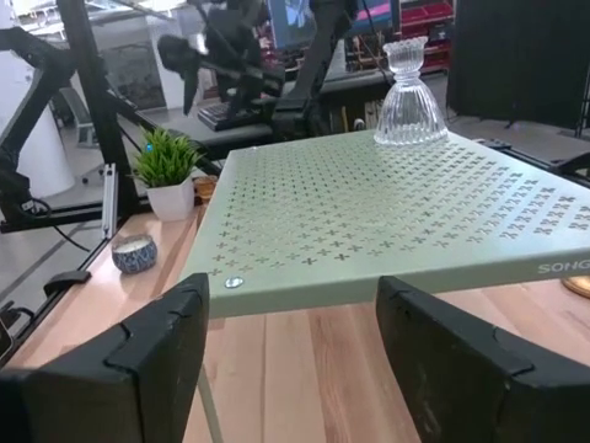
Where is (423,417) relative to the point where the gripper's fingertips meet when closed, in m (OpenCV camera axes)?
(0.027, 0.022, -0.025)

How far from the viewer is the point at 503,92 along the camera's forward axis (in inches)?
178.13

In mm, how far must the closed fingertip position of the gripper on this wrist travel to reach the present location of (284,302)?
76

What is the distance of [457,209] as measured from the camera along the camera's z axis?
23.8 centimetres

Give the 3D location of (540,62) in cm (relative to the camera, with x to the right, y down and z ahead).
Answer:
(236.2, -154.5, 409.2)

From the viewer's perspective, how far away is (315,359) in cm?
35.4

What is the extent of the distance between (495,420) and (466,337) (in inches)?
0.53

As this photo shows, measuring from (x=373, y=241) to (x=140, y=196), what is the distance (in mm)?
669

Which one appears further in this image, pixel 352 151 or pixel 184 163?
pixel 184 163

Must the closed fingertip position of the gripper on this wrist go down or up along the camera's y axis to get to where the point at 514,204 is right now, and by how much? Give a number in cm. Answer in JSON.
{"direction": "up", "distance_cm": 2.8}

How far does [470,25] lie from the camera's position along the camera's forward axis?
4.630 meters

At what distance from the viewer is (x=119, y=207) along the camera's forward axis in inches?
29.52

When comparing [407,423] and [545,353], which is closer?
[545,353]

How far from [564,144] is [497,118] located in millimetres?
1201

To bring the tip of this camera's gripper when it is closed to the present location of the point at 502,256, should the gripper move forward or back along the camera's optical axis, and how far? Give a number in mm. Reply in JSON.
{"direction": "forward", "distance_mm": 75}

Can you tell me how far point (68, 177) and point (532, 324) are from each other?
14.063ft

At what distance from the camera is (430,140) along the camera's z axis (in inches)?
15.21

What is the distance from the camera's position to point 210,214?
0.279 meters

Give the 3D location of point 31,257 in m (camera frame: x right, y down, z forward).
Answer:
(-2.037, 0.280, 2.871)

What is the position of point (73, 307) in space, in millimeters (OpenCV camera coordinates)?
(-284, 109, 481)

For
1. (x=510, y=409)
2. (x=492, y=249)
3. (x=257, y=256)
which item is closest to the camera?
(x=510, y=409)

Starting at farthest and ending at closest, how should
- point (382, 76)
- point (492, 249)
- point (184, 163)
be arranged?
1. point (382, 76)
2. point (184, 163)
3. point (492, 249)

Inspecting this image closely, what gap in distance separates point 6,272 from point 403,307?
3.346 meters

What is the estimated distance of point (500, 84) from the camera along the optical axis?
4509 mm

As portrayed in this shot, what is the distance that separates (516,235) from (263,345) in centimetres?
25.1

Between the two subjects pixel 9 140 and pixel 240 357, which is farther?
pixel 9 140

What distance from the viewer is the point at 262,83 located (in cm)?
58.7
